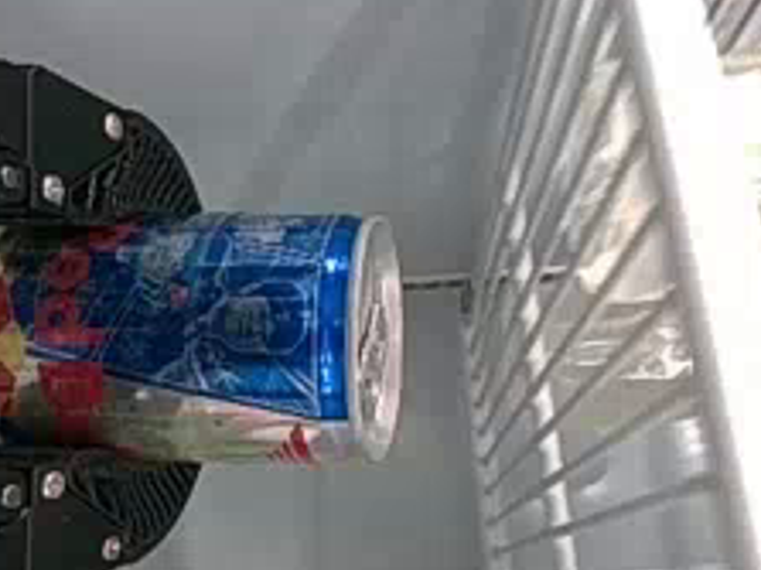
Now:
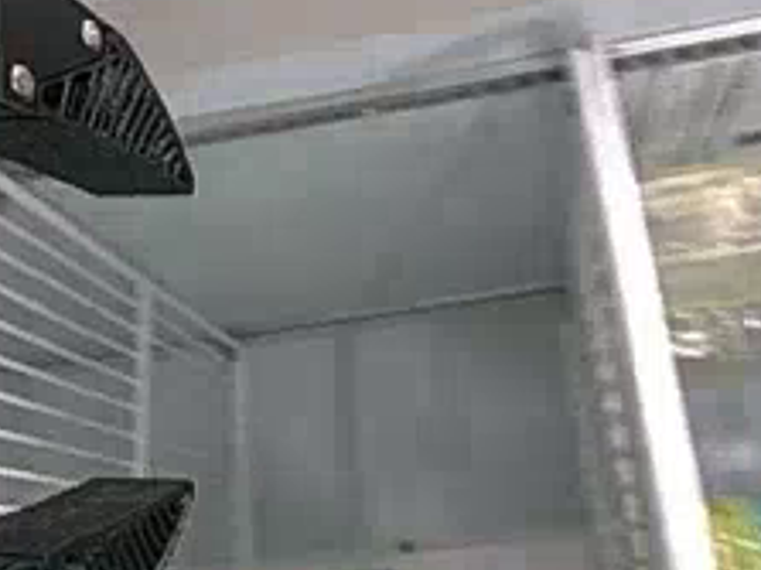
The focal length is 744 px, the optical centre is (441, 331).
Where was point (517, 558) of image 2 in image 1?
out of view
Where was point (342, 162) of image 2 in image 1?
[153, 17]
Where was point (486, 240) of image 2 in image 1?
[374, 200]
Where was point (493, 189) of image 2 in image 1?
[394, 112]
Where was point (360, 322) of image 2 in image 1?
hidden
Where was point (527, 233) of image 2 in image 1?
[431, 196]
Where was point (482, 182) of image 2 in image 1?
[380, 96]
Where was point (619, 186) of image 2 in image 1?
[679, 20]
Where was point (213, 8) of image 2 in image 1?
out of view
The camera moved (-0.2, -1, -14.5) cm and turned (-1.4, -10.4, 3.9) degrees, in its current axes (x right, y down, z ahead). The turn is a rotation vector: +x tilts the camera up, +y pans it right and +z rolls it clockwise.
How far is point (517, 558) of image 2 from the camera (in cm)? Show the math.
In image 1: out of view, so can't triangulate
Estimated depth ~ 55.6 cm
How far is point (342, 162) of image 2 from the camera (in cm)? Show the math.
In image 1: (153, 17)
Lens distortion: small
Without the rotation = (153, 17) rotated by (1.4, 10.4, -3.9) degrees = (278, 28)
Disparity in y = 28 - 162 = -134 px
Pixels from centre = 28 - 331 = -303 px
Depth = (focal length * move down - pixels from centre * move ahead) / disparity = (744 * (-1) - (-303) * (-14.5)) / (-134) = (-744 - 4393.5) / (-134) = -5137.5 / (-134) = 38.3 cm
